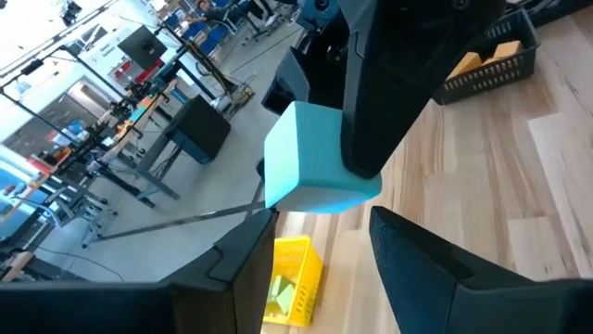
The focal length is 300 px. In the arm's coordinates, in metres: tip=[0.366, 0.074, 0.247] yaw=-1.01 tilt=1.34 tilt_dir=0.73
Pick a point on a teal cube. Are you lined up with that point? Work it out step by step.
Teal cube: at (311, 185)
Where the gripper would land if lowered straight down: (326, 222)
Offset right in the image ≈ 0.009 m, ignoring height (the point only appears left of the landing spot because of the viewpoint)
Offset up in the image ≈ -0.009 m, ignoring height (the point only appears above the landing spot because of the viewpoint)
Image right, in the arm's axes = (cos(yaw), sin(yaw)) = (cos(-1.01), sin(-1.01)) = (0.532, -0.847)
Image up, in the arm's axes = (-sin(yaw), cos(yaw)) = (0.847, 0.532)
Move = offset right × image right + offset up × image up = 0.009 × (0.532, -0.847) + (-0.009) × (0.847, 0.532) = (-0.003, -0.012) m
Target = tip + move = (0.366, 0.074) + (-0.003, -0.012) = (0.363, 0.062) m
Distance to move = √((-0.003)² + (-0.012)²) = 0.012 m
Lined up (within 0.02 m)? 0.012 < 0.02, so yes
